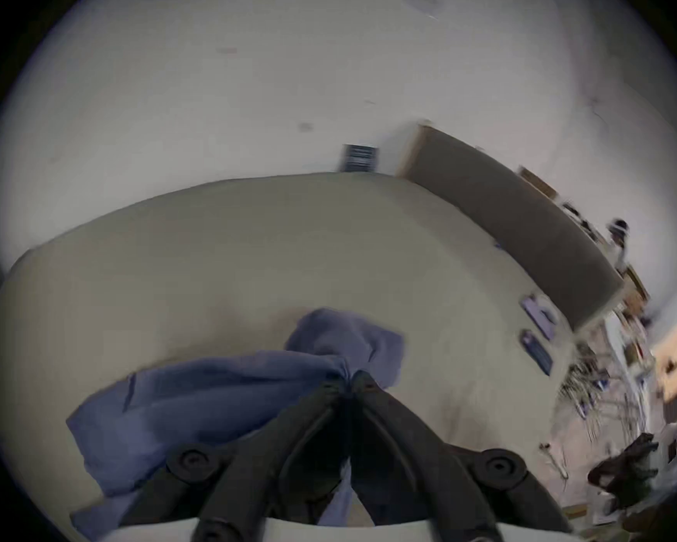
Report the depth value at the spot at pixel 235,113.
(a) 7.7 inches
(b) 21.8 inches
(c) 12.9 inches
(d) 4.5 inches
(b)

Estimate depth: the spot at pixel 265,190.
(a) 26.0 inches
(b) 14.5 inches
(a)

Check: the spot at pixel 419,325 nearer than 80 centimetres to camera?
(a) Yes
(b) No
(a)

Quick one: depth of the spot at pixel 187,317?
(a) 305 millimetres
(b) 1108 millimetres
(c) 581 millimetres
(a)

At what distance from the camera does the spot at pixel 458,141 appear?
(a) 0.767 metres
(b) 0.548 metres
(a)

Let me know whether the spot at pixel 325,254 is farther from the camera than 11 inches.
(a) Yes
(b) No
(a)

